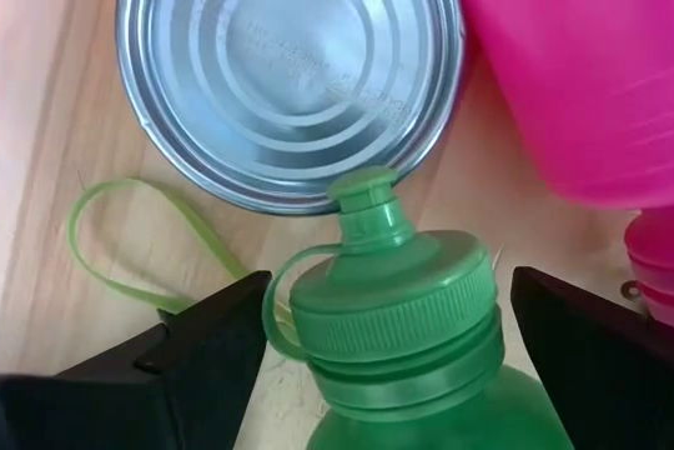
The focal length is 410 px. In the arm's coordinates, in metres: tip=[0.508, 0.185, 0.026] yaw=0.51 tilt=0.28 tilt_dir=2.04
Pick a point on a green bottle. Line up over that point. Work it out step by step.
Green bottle: pixel (397, 306)
Going straight down, the gripper lands at: (403, 292)
Offset right in the picture ≈ -0.004 m
Offset up in the picture ≈ 0.002 m
Picture right, in the arm's axes = (cos(yaw), sin(yaw)) = (cos(0.51), sin(0.51)) = (0.873, 0.488)
Picture up, in the arm's axes = (-sin(yaw), cos(yaw)) = (-0.488, 0.873)
Move = offset right × picture right + offset up × picture up = -0.004 × (0.873, 0.488) + 0.002 × (-0.488, 0.873) = (-0.004, 0.000) m
Target = tip + move = (0.508, 0.185) + (-0.004, 0.000) = (0.504, 0.185) m
Distance to move = √((-0.004)² + 0.000²) = 0.004 m
Already lined up (within 0.02 m)? 0.004 < 0.02, so yes
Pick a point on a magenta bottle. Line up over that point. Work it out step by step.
Magenta bottle: pixel (617, 101)
Going straight down, the gripper lands at: (403, 292)
Offset right in the picture ≈ 0.042 m
Offset up in the picture ≈ 0.046 m
Picture right, in the arm's axes = (cos(yaw), sin(yaw)) = (cos(0.51), sin(0.51)) = (0.873, 0.488)
Picture up, in the arm's axes = (-sin(yaw), cos(yaw)) = (-0.488, 0.873)
Move = offset right × picture right + offset up × picture up = 0.042 × (0.873, 0.488) + 0.046 × (-0.488, 0.873) = (0.014, 0.061) m
Target = tip + move = (0.508, 0.185) + (0.014, 0.061) = (0.522, 0.246) m
Distance to move = √(0.014² + 0.061²) = 0.063 m
Already lined up (within 0.02 m)? 0.063 ≥ 0.02, so no
